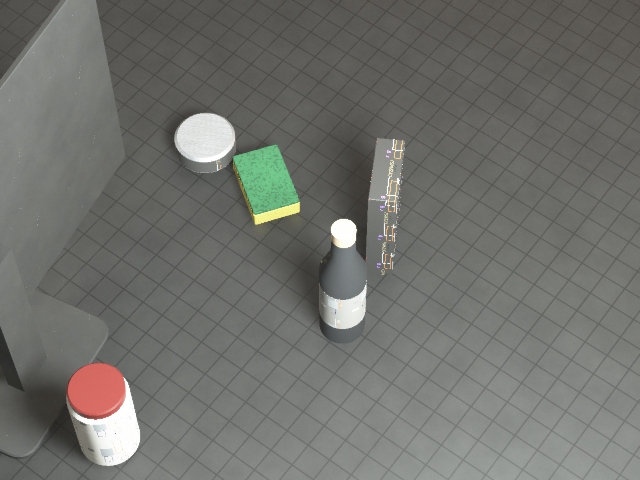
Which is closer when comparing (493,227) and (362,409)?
(362,409)

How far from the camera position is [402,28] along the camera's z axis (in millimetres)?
2313

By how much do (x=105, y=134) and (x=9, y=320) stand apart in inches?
10.93

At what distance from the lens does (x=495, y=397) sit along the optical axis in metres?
1.990

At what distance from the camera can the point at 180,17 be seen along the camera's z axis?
2.326 m

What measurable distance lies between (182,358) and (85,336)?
13.0cm

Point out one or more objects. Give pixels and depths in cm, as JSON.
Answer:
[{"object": "box", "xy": [384, 205], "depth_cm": 194.4}, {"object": "bottle", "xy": [342, 286], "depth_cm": 191.1}]

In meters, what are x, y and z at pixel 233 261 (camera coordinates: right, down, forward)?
(-0.117, 0.029, 2.099)

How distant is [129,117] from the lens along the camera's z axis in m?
2.228

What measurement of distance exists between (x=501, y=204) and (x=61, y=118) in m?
0.644

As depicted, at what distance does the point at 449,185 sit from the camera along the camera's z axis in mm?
2164

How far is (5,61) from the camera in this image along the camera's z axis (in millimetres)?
2283

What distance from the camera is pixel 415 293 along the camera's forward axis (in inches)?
81.58

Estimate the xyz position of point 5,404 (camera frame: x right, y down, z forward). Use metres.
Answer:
(-0.400, 0.209, 1.976)

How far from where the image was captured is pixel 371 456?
194.7 cm

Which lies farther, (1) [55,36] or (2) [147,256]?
(2) [147,256]

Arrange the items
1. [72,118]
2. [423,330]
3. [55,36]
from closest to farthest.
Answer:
1. [55,36]
2. [72,118]
3. [423,330]

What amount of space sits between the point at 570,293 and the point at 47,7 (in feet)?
2.936
